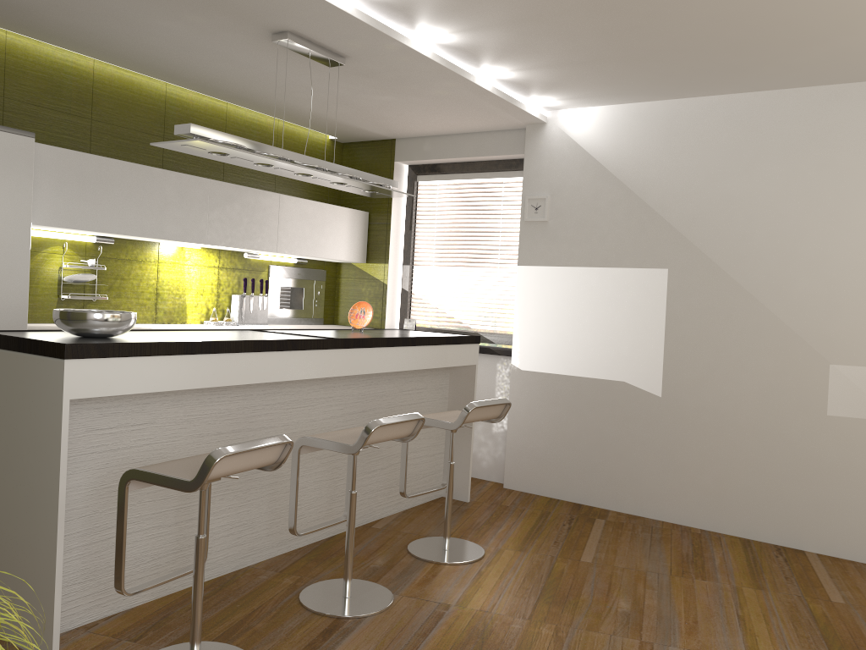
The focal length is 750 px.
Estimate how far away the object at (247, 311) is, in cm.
559.3
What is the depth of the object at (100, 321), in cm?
305.3
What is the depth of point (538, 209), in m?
5.382
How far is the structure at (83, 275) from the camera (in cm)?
452.6
